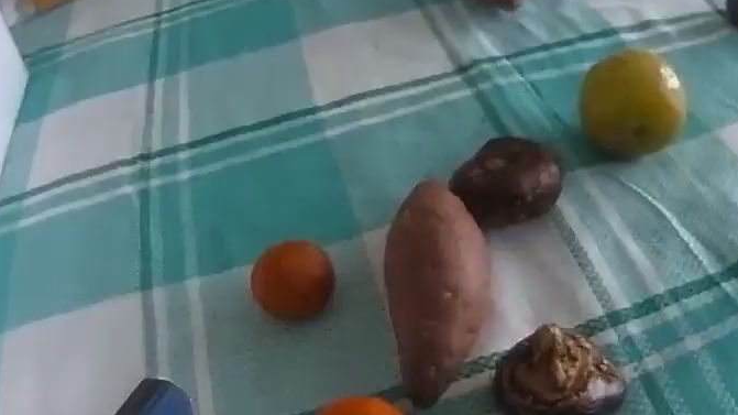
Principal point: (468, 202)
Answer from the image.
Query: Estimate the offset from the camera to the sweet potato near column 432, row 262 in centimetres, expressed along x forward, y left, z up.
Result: [23.4, 1.1, -2.3]
